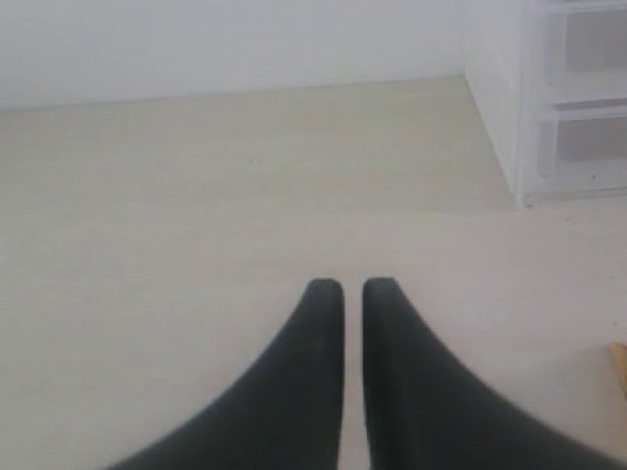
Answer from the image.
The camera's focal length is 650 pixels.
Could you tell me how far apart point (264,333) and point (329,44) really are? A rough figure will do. The distance is about 0.34 m.
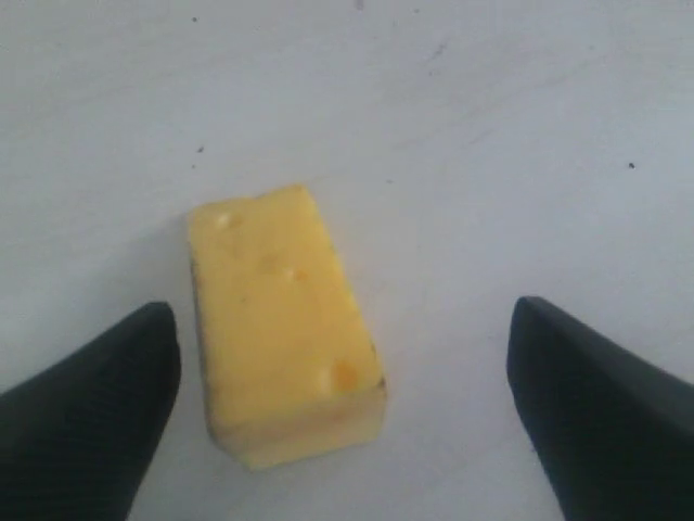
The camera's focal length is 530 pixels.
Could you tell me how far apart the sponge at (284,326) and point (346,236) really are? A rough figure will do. The distance is about 0.05 m.
